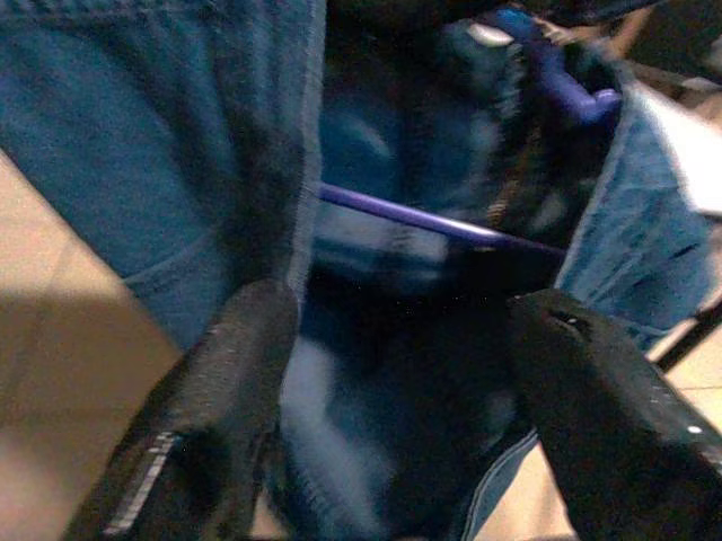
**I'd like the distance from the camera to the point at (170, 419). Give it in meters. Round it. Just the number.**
0.06

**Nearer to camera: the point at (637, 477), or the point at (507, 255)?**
point at (637, 477)

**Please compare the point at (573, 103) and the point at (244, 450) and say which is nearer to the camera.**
point at (244, 450)

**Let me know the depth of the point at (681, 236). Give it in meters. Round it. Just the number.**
0.19

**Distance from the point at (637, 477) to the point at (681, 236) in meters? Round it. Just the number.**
0.16

